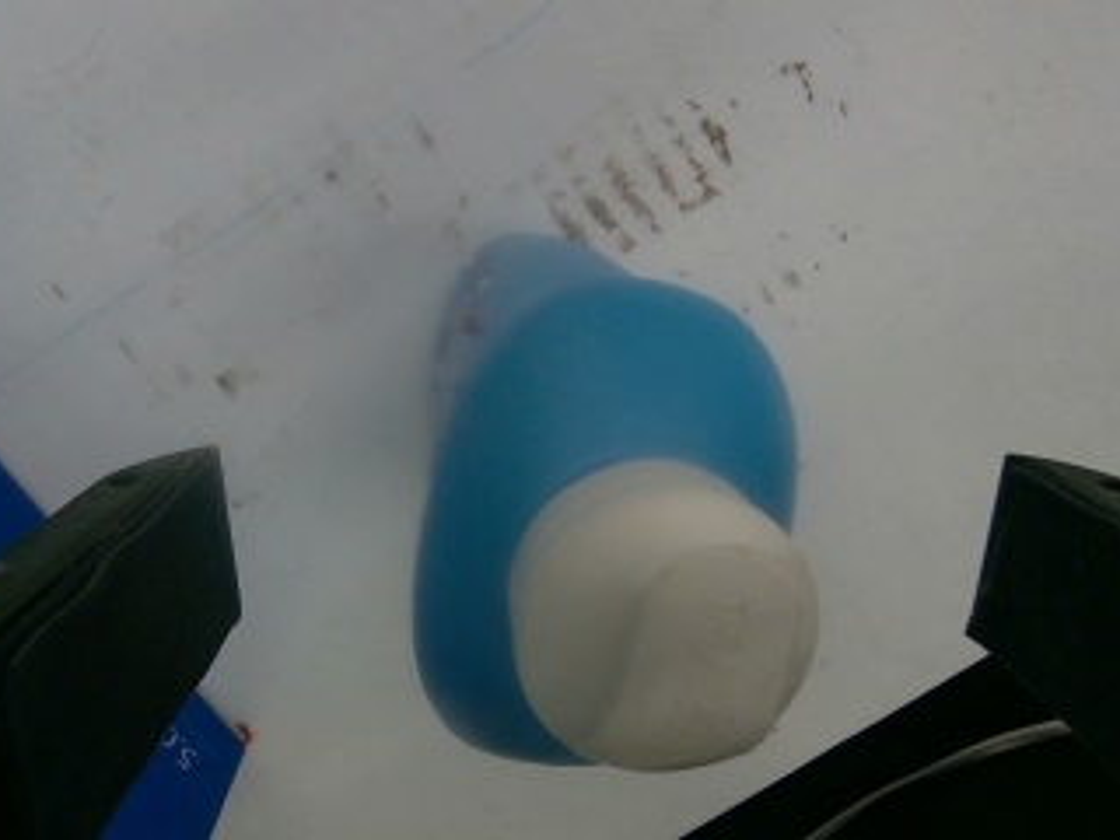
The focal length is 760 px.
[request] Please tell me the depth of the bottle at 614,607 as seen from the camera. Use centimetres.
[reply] That's 7.1 centimetres.
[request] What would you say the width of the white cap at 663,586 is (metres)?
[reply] roughly 0.031 metres
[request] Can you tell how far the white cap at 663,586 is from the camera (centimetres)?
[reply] 6.8 centimetres.
